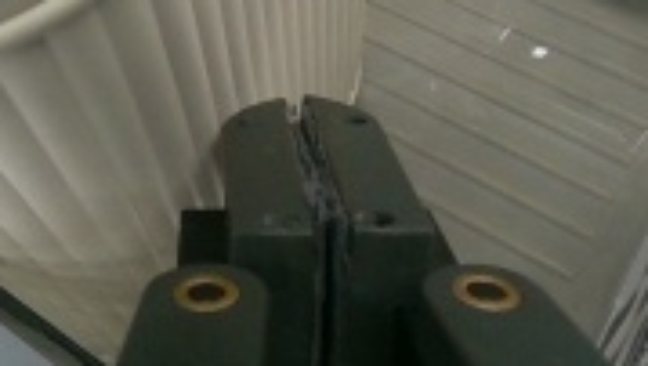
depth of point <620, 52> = 19 cm
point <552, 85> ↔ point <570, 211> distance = 3 cm
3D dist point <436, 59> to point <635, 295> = 7 cm
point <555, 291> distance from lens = 17 cm
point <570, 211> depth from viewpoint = 18 cm
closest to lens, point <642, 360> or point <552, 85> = Point <642, 360>
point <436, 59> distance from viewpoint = 19 cm
